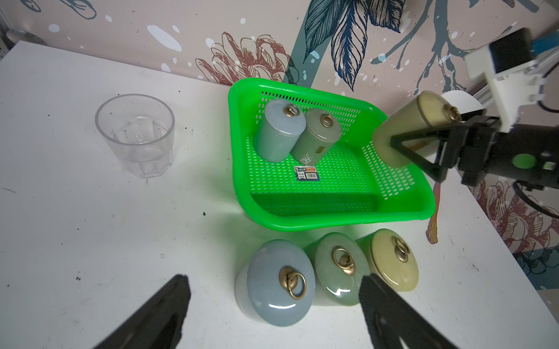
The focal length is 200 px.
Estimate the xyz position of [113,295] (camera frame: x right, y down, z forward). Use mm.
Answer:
(-184, 132, 221)

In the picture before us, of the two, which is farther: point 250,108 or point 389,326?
point 250,108

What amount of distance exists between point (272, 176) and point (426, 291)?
0.355 meters

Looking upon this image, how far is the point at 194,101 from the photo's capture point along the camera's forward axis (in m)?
0.402

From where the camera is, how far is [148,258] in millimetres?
249

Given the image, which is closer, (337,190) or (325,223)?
(325,223)

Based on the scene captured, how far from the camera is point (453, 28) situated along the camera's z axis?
1.623 feet

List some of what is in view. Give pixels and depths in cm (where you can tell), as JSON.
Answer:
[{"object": "beige tea canister", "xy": [414, 121], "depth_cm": 26.2}, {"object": "green basket", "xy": [332, 220], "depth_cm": 26.1}, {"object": "clear glass", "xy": [135, 132]}]

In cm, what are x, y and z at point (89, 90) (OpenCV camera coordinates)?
(-32.1, -12.9, 33.7)

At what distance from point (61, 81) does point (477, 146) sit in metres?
0.597

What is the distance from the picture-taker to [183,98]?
1.304ft

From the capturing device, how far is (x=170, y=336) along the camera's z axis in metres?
0.080

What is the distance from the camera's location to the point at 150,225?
26.7 centimetres

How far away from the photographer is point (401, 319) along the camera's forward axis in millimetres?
68

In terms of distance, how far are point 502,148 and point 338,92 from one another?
425mm

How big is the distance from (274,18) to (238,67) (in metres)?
0.123

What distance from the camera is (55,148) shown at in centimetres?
27.6

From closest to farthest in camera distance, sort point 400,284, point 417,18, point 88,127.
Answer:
point 400,284 < point 88,127 < point 417,18
